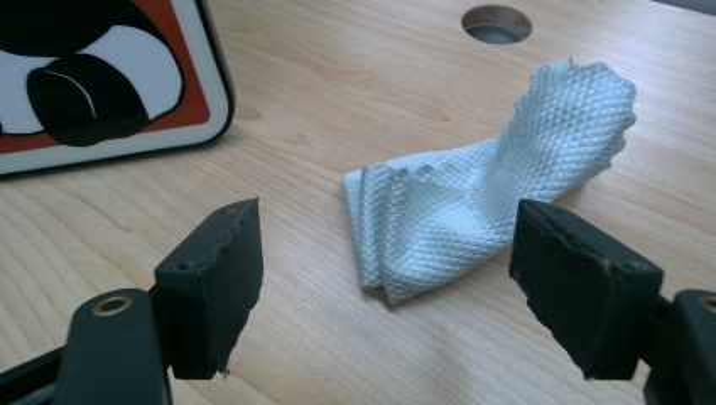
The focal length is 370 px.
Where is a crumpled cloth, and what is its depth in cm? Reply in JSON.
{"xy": [473, 203], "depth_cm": 16.1}
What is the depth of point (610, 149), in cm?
14.2
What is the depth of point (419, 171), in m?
0.161
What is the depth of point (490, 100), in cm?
21.7
